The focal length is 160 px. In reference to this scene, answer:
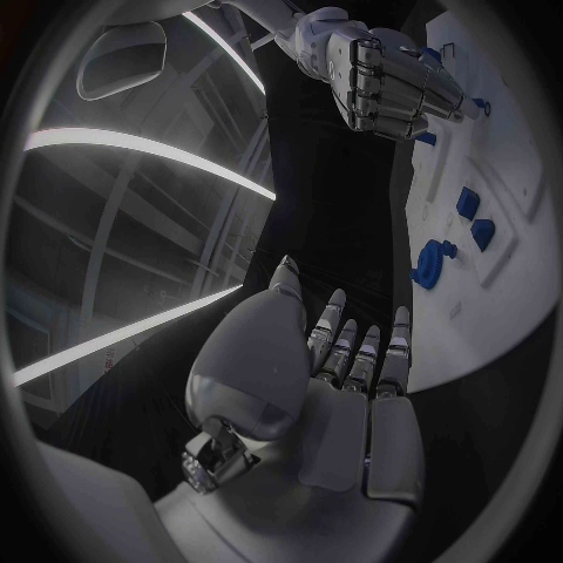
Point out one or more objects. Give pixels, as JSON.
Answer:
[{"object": "board", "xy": [511, 251]}]

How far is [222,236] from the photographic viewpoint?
7.674 ft

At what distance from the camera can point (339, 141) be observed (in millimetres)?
1029

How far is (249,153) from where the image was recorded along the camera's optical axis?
2494 millimetres

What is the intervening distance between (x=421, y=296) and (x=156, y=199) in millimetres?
2153

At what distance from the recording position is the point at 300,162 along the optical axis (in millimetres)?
1328

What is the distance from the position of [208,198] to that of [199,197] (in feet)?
0.492

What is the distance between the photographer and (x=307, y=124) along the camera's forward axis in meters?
1.059

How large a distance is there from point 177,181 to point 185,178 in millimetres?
126

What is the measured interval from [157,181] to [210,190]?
840mm

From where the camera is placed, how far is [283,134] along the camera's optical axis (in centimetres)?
120.7

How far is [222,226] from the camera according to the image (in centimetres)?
235.9

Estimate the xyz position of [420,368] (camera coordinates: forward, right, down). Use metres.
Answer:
(0.160, 0.188, 0.094)

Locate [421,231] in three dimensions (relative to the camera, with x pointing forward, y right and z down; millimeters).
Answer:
(225, 254, -76)

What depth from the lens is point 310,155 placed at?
1.240 m

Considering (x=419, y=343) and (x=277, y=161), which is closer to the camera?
(x=419, y=343)
